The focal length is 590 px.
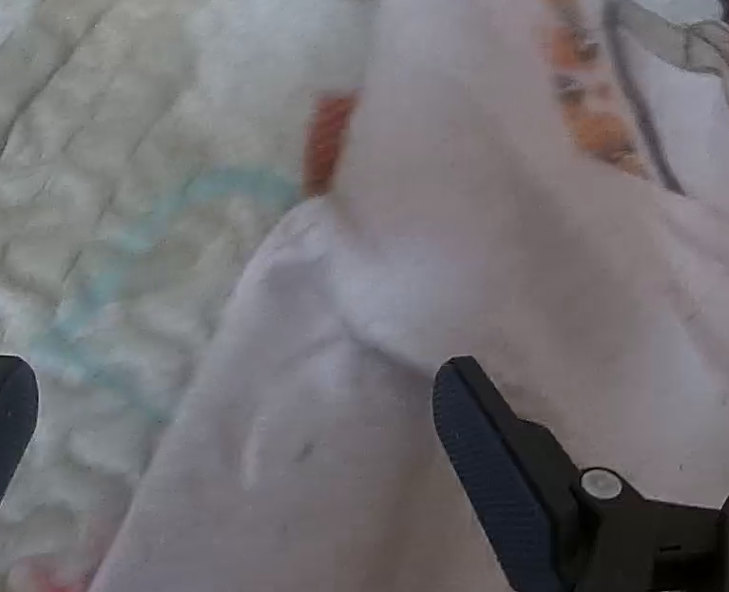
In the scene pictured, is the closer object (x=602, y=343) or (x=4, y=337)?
(x=4, y=337)

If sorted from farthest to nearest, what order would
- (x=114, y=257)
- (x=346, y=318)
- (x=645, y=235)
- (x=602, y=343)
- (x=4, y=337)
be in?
(x=645, y=235), (x=602, y=343), (x=346, y=318), (x=114, y=257), (x=4, y=337)

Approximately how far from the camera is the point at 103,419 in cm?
15.0

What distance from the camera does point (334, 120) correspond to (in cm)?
21.7

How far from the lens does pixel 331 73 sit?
0.223 m

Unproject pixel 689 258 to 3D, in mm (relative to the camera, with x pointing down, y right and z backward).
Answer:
(-11, 153, -243)

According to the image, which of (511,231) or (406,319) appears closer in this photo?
(406,319)

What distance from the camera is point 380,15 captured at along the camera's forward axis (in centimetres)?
23.8

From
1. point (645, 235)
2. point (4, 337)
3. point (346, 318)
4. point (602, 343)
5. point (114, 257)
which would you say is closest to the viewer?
point (4, 337)

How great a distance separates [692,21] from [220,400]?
0.397m

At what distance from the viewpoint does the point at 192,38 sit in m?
0.204

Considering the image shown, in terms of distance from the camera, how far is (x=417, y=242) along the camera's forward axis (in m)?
0.198

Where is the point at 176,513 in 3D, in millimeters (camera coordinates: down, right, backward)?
(61, -48, -148)

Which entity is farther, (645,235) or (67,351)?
(645,235)

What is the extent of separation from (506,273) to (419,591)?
11.1 cm

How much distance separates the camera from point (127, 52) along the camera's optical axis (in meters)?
0.191

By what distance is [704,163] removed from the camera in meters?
0.278

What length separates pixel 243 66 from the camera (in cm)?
20.9

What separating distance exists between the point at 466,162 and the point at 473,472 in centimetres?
14.5

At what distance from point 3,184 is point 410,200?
13.9cm

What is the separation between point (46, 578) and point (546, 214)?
0.689 ft

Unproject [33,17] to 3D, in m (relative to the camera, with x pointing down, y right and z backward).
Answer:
(-0.104, -0.122, -0.176)

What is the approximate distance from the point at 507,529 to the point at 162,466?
0.102 m
